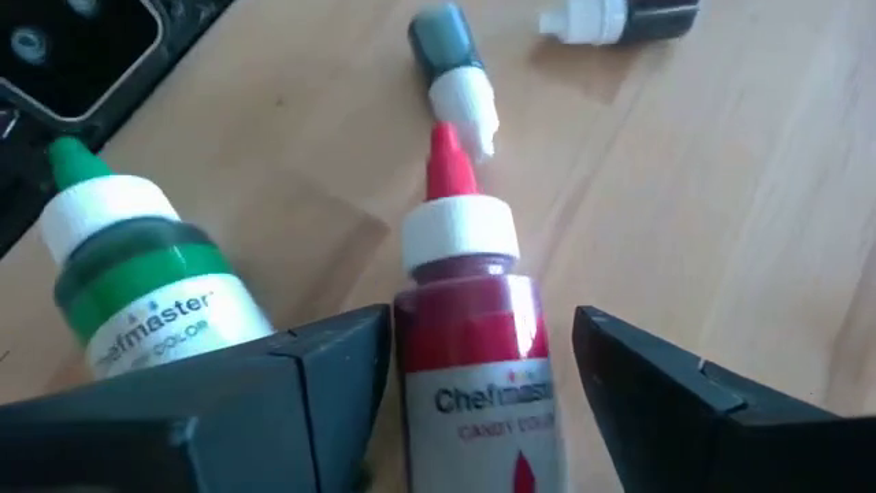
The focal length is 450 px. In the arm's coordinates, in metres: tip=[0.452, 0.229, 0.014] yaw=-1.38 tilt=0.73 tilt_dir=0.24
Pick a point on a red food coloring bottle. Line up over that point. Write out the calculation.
Red food coloring bottle: pixel (471, 315)
Going straight down, the gripper lands at: (489, 322)
Gap right in the picture ≈ -0.004 m
Gap up in the picture ≈ -0.002 m
Picture right, in the arm's axes = (cos(yaw), sin(yaw)) = (cos(-1.38), sin(-1.38)) = (0.190, -0.982)
Picture up, in the arm's axes = (-sin(yaw), cos(yaw)) = (0.982, 0.190)
Move = gap right * picture right + gap up * picture up = -0.004 * (0.190, -0.982) + (-0.002) * (0.982, 0.190) = (-0.003, 0.004) m
Goal = tip + move = (0.452, 0.229) + (-0.003, 0.004) = (0.449, 0.233) m
Length of the move = sqrt((-0.003)^2 + 0.004^2) = 0.005 m
Lined up before the move (within 0.02 m)? 0.005 < 0.02, so yes
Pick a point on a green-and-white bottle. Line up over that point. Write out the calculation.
Green-and-white bottle: pixel (130, 274)
Going straight down, the gripper lands at: (489, 322)
Gap right in the picture ≈ -0.077 m
Gap up in the picture ≈ 0.006 m
Picture right, in the arm's axes = (cos(yaw), sin(yaw)) = (cos(-1.38), sin(-1.38)) = (0.190, -0.982)
Picture up, in the arm's axes = (-sin(yaw), cos(yaw)) = (0.982, 0.190)
Move = gap right * picture right + gap up * picture up = -0.077 * (0.190, -0.982) + 0.006 * (0.982, 0.190) = (-0.009, 0.077) m
Goal = tip + move = (0.452, 0.229) + (-0.009, 0.077) = (0.443, 0.306) m
Length of the move = sqrt((-0.009)^2 + 0.077^2) = 0.078 m
Lined up before the move (within 0.02 m)? 0.078 >= 0.02, so no
